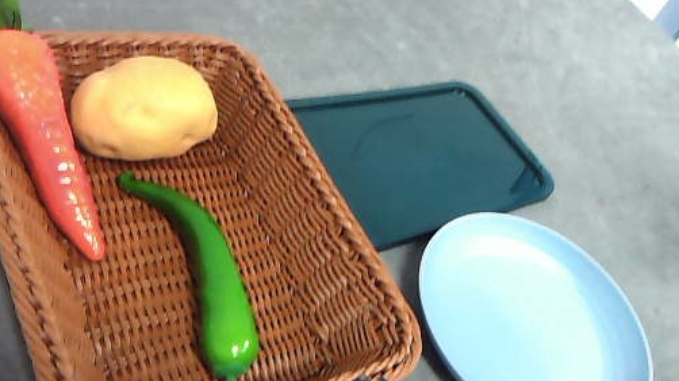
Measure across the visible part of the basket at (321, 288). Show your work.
Real span ≈ 20.1 cm
Edges: (8, 280), (316, 154)
Apparent span = √((316 - 8)² + (280 - 154)²) = 333 px
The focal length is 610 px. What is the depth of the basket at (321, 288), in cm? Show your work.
Depth = focal length · real span / apparent span = 610 · 20.1 / 333 = 36.8 cm
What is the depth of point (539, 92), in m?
0.712
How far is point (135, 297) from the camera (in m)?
0.365
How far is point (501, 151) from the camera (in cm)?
60.8
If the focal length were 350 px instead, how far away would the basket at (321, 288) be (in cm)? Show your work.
Depth = focal length · real span / apparent span = 350 · 20.1 / 333 = 21.1 cm
